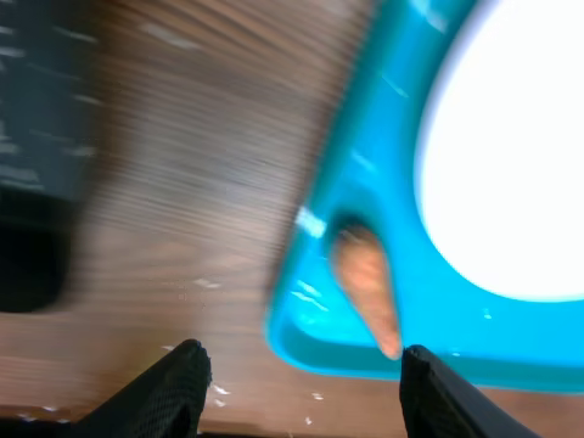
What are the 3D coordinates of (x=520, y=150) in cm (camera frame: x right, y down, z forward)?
(9.7, -2.9, 16.4)

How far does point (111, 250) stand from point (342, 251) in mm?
112

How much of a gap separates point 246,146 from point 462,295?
0.521 ft

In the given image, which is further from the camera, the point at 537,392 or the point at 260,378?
the point at 537,392

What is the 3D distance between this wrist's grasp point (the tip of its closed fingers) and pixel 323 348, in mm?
163

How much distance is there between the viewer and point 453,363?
0.275 metres

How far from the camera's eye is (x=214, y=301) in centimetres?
22.5

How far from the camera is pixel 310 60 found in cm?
14.4

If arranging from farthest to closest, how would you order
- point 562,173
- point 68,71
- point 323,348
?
point 323,348, point 562,173, point 68,71

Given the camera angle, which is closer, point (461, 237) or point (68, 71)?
point (68, 71)

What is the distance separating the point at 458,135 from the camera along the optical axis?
153mm

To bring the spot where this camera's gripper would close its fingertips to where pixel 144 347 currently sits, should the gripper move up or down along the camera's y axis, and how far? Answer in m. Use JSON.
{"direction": "down", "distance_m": 0.046}

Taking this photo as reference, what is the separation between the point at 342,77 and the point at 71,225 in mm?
137

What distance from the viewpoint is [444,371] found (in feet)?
0.249

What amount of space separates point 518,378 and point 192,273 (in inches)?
9.80

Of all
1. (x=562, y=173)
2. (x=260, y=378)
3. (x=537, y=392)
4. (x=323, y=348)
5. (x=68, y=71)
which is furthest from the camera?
(x=537, y=392)

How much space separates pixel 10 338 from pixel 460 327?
0.276 m

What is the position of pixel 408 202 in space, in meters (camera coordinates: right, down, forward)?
(0.055, -0.008, 0.184)

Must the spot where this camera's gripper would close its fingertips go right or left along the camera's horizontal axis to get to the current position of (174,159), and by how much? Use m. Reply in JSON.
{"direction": "left", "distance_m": 0.051}

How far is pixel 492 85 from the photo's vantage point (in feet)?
0.471

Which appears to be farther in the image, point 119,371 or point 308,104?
point 119,371

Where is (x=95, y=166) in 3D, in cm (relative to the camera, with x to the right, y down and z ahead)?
(-8.1, -2.2, 16.5)

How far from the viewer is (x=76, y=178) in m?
0.166

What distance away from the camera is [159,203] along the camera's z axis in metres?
0.180

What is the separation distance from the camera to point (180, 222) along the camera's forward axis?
0.187 metres

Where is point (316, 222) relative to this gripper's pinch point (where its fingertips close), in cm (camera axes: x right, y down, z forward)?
(0.9, -3.3, 8.9)

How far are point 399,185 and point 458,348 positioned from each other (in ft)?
0.519
